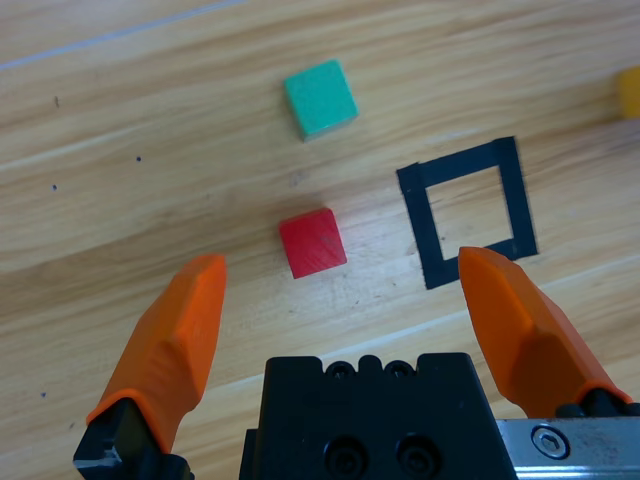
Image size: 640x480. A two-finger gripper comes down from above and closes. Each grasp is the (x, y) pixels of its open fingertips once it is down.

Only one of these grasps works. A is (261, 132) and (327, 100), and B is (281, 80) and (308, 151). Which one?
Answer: B

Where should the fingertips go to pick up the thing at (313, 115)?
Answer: [[278, 123], [356, 91]]

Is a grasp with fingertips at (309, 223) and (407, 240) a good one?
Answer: No

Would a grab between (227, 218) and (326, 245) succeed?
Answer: No

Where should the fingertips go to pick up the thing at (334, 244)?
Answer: [[272, 251], [348, 227]]

